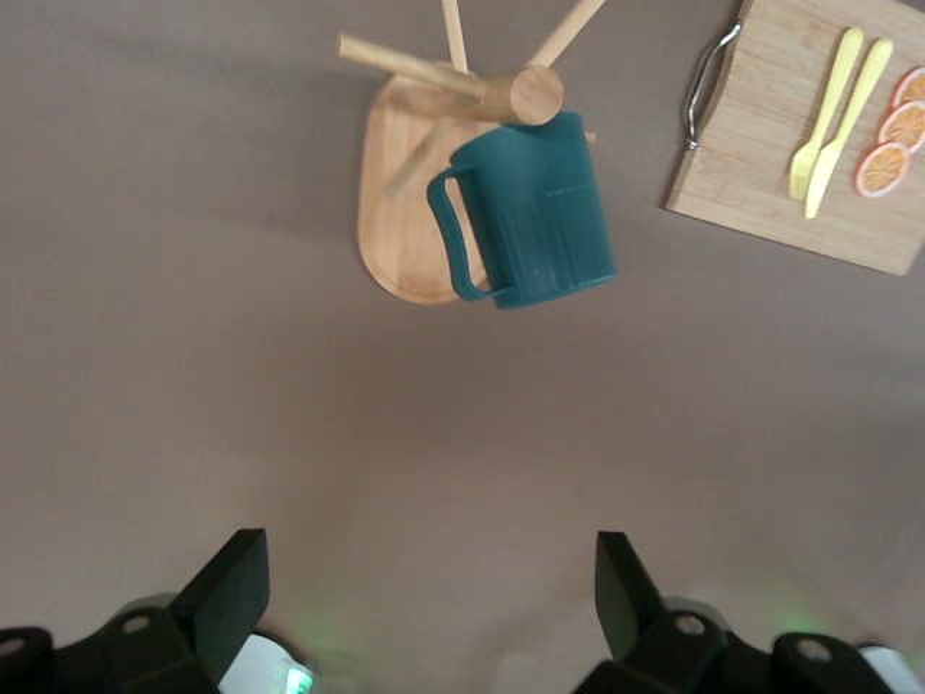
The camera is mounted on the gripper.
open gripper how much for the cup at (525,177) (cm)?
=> 9.3
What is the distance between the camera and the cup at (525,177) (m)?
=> 0.305
